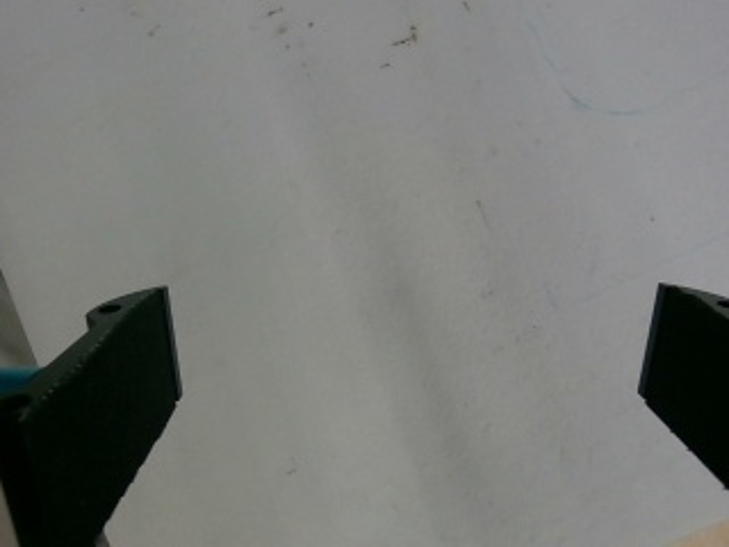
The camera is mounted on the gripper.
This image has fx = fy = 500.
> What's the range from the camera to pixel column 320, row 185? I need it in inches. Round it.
10 in
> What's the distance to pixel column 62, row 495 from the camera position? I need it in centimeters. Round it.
6 cm
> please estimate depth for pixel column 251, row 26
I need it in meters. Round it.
0.25 m
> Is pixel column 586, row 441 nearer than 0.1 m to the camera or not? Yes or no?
no
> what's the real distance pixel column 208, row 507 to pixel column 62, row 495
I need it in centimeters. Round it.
20 cm
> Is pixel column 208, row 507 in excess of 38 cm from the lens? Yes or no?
no
